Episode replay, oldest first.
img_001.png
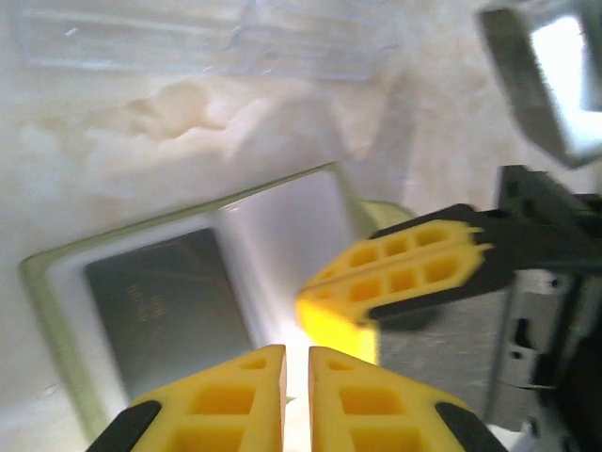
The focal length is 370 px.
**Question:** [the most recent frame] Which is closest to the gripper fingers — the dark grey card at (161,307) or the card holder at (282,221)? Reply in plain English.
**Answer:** The closer one is the dark grey card.

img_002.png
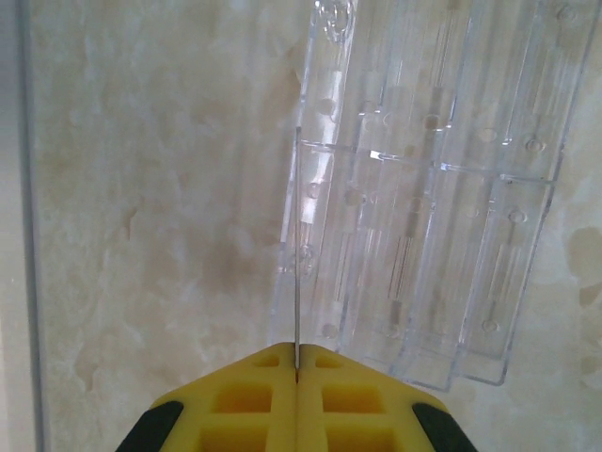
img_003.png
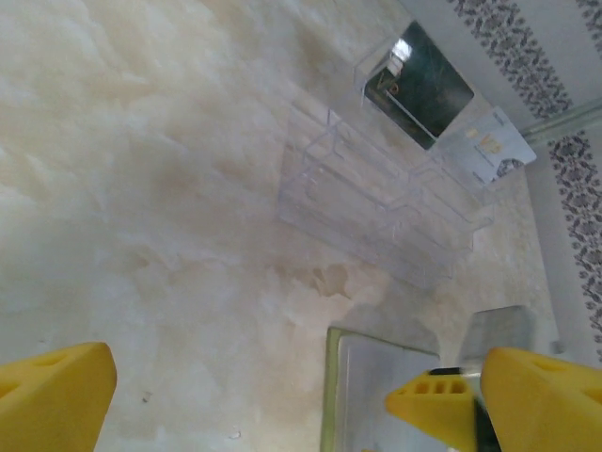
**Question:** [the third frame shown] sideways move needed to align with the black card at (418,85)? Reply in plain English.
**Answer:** It's 84 mm to the right.

